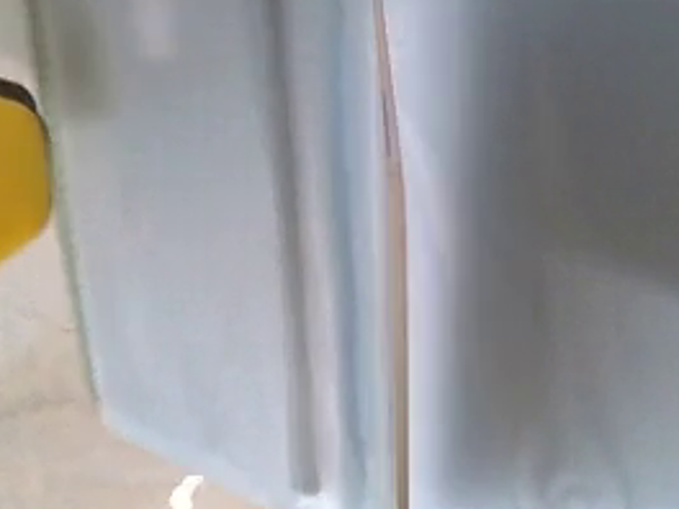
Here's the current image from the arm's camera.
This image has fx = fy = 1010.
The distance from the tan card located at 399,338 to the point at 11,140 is 5.9 centimeters.
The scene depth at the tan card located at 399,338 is 14.4 centimeters.
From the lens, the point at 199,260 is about 16.9 centimeters away.
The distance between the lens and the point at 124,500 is 23.6 centimeters.
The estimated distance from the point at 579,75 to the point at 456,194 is 2.6 centimeters.
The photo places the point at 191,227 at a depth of 16.9 centimeters.
